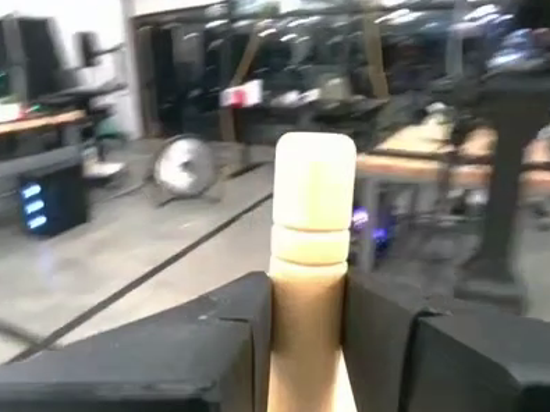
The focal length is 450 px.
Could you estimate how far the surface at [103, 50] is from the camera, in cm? It's roughly 457.1 cm from the lens.
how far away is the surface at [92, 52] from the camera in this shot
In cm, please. Maybe 440.1 cm.
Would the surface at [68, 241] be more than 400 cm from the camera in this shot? No
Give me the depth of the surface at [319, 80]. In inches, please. 184.5 in.
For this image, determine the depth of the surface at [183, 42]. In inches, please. Around 199.4 in.
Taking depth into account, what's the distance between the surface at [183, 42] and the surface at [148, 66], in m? approx 0.523 m
